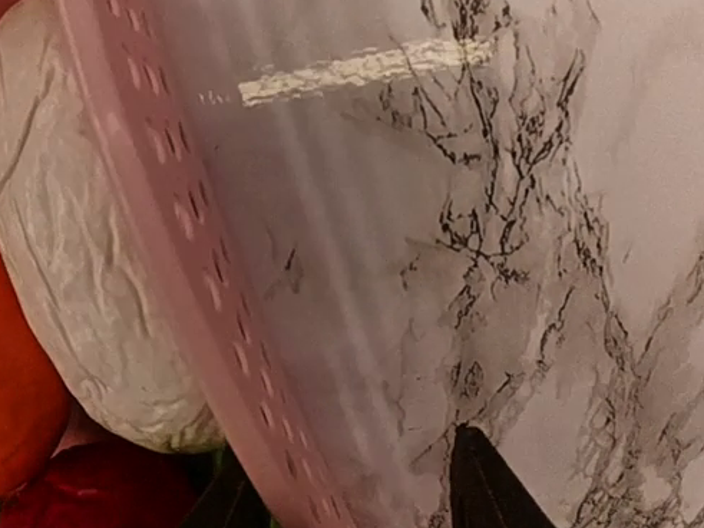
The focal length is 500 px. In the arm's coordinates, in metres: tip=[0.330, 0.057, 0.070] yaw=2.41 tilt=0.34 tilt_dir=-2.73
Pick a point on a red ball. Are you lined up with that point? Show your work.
Red ball: pixel (109, 500)
Going straight down, the gripper lands at: (327, 347)
Offset right in the picture ≈ -0.061 m
Offset up in the picture ≈ -0.021 m
Picture right, in the arm's axes = (cos(yaw), sin(yaw)) = (cos(2.41), sin(2.41)) = (-0.744, 0.668)
Picture up, in the arm's axes = (-sin(yaw), cos(yaw)) = (-0.668, -0.744)
Move = offset right · picture right + offset up · picture up = -0.061 · (-0.744, 0.668) + (-0.021) · (-0.668, -0.744) = (0.059, -0.025) m
New position = tip + move = (0.330, 0.057) + (0.059, -0.025) = (0.389, 0.032) m
Length of the move = √(0.059² + (-0.025)²) = 0.064 m
Lined up (within 0.02 m)? 0.064 ≥ 0.02, so no
